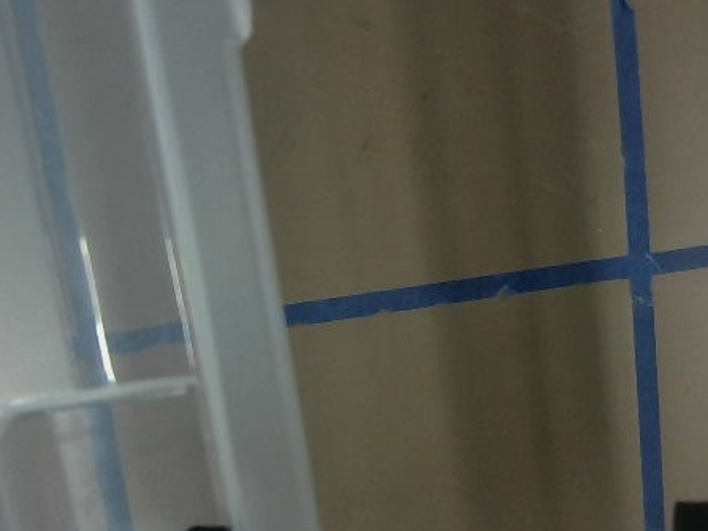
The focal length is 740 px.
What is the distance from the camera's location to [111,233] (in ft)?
0.99

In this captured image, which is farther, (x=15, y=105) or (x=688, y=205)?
(x=688, y=205)

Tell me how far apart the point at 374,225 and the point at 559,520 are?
162 millimetres

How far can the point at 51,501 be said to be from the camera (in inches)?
12.59

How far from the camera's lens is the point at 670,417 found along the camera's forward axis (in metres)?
0.33

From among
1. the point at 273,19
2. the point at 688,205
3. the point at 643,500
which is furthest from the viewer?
the point at 643,500

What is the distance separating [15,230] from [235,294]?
0.09 meters

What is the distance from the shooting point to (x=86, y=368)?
31.1 cm

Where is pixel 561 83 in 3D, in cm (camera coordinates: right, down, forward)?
(8.6, -7.6, 30.1)

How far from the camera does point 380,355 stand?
31.7 cm

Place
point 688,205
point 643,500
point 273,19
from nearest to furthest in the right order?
point 273,19, point 688,205, point 643,500

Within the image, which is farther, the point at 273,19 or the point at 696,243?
the point at 696,243

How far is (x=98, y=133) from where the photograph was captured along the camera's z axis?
29.4 cm

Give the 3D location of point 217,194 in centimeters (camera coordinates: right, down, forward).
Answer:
(-5.5, -2.9, 30.1)

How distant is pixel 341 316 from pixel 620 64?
157 mm

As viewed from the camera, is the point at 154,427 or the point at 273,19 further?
the point at 154,427

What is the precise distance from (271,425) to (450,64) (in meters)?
0.17

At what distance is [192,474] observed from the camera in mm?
321

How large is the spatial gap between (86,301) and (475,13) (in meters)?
0.20

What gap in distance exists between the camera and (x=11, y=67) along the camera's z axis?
28.8cm

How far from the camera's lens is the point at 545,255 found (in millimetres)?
314

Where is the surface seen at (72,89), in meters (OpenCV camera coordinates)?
(-0.109, -0.068, 0.291)

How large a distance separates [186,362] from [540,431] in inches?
6.23
